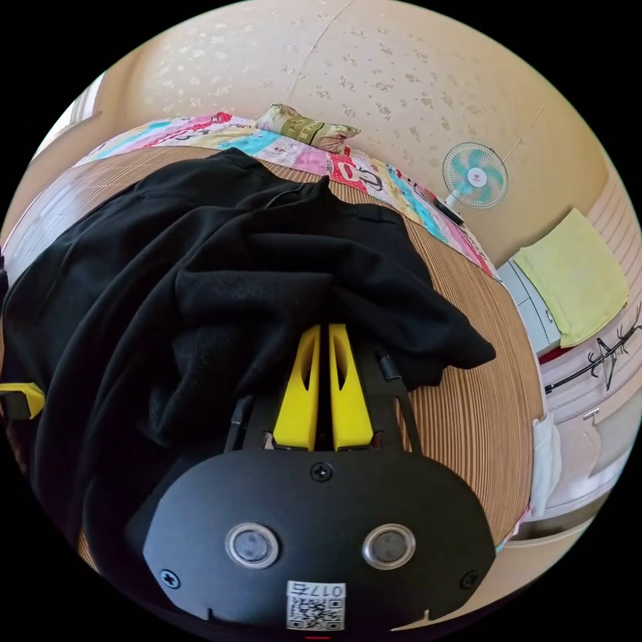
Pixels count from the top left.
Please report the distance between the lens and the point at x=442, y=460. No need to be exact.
15 cm
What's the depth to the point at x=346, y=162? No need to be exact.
52 cm
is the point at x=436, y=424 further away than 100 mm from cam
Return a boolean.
true
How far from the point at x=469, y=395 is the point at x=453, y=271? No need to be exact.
31 cm
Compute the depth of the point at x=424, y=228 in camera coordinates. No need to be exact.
44 cm
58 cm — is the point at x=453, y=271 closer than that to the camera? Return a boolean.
true
